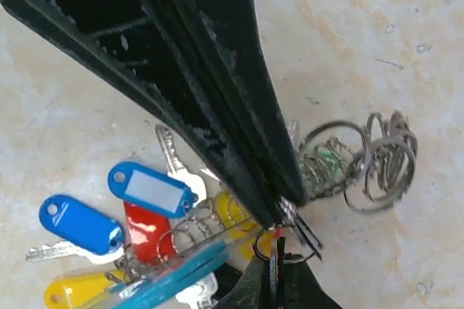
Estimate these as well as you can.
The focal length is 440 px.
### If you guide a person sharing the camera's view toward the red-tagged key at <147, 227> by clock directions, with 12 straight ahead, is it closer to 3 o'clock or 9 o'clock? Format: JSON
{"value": "9 o'clock"}

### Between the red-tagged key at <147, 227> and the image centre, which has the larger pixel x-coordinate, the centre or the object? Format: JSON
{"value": "the centre"}

